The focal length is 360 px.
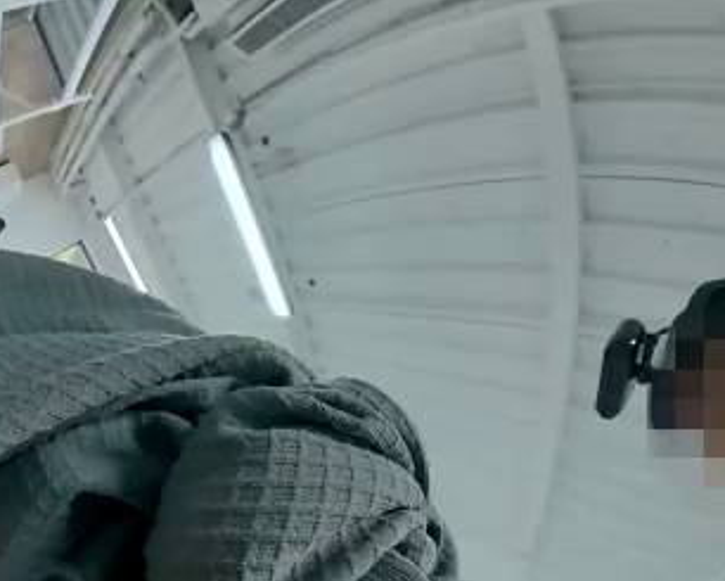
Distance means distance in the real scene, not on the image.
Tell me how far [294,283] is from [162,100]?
199.6 cm

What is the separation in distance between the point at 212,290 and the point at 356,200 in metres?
2.207

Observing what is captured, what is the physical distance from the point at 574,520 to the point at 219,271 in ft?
12.132

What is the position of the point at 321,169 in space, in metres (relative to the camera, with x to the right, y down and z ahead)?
(-0.239, -0.760, 2.312)

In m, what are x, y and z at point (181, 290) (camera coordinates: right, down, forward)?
(-2.135, -0.089, 4.012)

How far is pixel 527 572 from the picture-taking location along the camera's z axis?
238.9 cm

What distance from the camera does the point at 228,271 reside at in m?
3.373

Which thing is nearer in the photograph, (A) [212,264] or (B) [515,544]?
(B) [515,544]

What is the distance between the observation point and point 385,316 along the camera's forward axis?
2506mm

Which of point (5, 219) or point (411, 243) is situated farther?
point (5, 219)

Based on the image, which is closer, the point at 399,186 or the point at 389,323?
the point at 399,186

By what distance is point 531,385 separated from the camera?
6.668 ft

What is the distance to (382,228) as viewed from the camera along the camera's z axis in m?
2.245

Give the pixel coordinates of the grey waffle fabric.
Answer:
[226,489]

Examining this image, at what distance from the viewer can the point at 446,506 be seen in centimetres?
284.5

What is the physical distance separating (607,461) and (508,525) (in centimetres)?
109.5

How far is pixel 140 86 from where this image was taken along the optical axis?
2.890 metres

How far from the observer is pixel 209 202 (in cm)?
307.6
